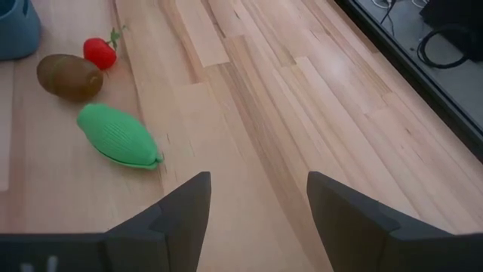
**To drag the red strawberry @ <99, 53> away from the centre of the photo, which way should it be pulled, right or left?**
left

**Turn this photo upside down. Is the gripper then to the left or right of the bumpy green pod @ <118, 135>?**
left

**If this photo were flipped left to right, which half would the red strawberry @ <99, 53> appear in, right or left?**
right

